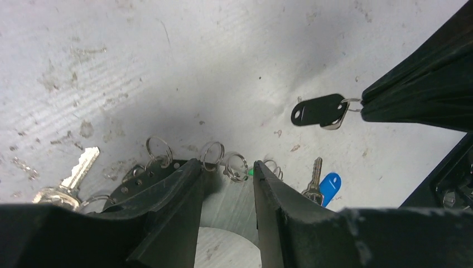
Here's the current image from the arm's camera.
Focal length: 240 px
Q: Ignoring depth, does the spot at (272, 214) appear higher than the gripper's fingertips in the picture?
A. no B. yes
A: A.
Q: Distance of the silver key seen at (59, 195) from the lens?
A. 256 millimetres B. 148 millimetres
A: B.
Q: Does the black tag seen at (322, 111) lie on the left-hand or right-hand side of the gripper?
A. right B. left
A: A.
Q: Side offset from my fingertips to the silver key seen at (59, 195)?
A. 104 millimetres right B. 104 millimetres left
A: B.
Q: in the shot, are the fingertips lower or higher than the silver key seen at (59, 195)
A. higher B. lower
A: A.
